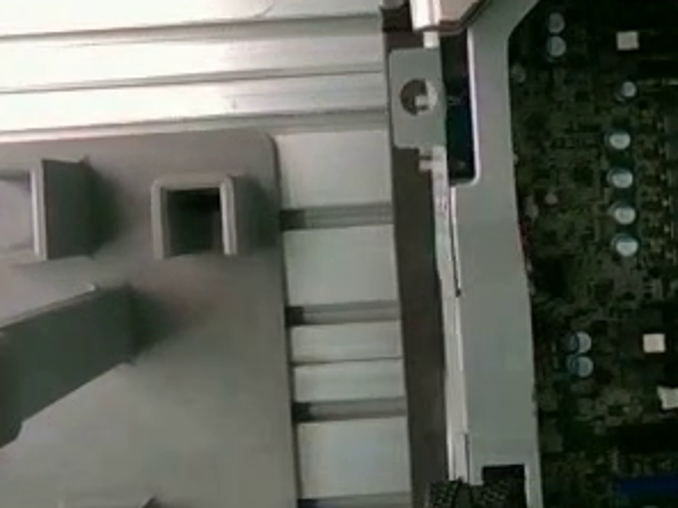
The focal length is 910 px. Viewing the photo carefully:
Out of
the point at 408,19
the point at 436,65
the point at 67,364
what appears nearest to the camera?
the point at 436,65

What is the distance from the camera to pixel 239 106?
1.240 feet

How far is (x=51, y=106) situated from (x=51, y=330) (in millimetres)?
122

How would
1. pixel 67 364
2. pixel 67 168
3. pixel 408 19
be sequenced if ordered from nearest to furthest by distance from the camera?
pixel 67 364
pixel 408 19
pixel 67 168

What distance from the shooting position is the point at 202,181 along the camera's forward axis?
0.337 metres

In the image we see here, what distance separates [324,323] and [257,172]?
0.068 meters

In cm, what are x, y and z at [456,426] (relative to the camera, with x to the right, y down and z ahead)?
(2.8, 4.1, 22.2)

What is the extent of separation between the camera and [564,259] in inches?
13.84

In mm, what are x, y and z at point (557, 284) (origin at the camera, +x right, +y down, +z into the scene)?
(85, 12, 350)

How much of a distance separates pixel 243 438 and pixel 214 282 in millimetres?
64

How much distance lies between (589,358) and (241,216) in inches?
5.64

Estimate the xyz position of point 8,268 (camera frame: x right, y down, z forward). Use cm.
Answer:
(-13.4, 0.5, 38.4)

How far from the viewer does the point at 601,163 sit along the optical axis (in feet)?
1.141

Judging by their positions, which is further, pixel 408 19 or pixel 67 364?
pixel 408 19

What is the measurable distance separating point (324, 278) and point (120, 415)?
0.099 metres

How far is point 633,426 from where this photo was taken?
35.3cm

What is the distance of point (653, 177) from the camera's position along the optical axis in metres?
0.346

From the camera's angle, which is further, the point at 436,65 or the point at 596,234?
the point at 596,234

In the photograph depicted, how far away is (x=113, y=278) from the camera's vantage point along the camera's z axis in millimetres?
382

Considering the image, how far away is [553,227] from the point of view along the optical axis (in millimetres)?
351

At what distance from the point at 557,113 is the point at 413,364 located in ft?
0.375

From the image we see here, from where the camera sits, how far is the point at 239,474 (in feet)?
1.258

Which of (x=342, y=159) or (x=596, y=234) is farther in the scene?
(x=342, y=159)
